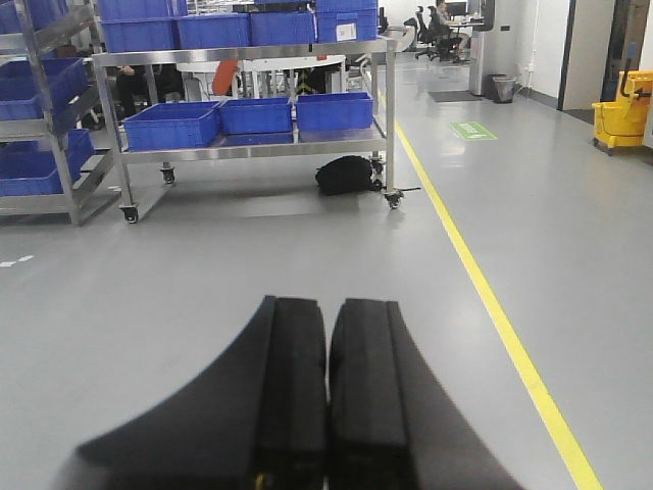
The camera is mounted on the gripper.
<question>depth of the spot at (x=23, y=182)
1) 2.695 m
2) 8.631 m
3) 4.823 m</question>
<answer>1</answer>
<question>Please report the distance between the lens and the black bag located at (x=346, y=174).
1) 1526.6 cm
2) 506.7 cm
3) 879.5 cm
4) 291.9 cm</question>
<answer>4</answer>
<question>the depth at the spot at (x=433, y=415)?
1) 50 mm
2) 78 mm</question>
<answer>2</answer>
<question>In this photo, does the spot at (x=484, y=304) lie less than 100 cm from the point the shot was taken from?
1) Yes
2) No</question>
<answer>2</answer>
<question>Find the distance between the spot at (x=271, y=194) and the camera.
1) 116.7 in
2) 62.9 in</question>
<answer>1</answer>
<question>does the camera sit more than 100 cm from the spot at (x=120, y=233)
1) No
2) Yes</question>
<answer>2</answer>
